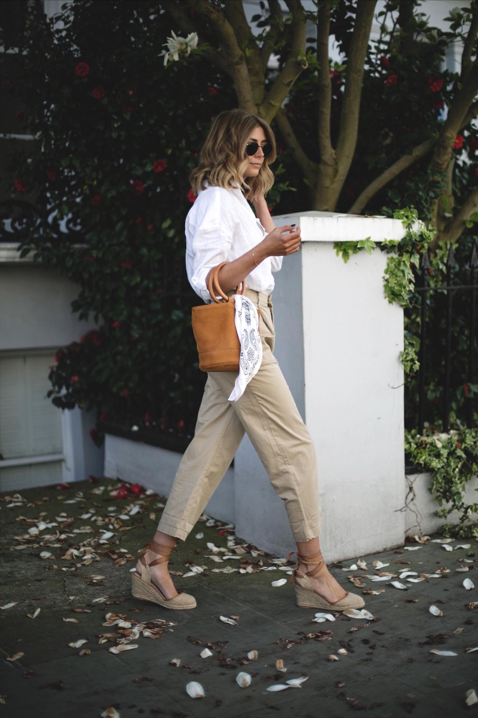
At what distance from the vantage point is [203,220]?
3.00 meters

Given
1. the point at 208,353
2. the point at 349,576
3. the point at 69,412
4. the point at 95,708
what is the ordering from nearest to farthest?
1. the point at 95,708
2. the point at 208,353
3. the point at 349,576
4. the point at 69,412

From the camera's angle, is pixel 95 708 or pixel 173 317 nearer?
pixel 95 708

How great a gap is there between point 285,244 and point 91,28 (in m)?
3.17

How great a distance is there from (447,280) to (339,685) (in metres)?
2.33

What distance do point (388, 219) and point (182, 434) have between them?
2.02 metres

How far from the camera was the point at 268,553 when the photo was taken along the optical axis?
3.95 m

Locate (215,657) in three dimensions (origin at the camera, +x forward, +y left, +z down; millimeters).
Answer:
(2805, 85, 1073)

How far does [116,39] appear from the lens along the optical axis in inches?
203

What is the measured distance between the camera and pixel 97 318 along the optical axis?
567 cm

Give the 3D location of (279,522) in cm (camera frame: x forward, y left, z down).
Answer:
(386, -20, 81)

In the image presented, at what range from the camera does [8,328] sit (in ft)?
19.1

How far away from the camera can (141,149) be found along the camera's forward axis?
16.8 feet

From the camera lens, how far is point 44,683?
261cm

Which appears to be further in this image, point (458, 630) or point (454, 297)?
point (454, 297)

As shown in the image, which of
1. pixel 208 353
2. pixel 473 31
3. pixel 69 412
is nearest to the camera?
pixel 208 353

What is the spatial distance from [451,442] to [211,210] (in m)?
2.06

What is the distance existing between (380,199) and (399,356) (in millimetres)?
1694

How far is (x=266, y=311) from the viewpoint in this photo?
10.6 ft

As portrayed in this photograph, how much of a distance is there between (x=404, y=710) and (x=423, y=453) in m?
1.89

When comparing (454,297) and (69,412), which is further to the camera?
(69,412)

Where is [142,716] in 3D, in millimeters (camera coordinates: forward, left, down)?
(2406, 298, 1102)

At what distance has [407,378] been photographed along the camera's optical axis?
414cm
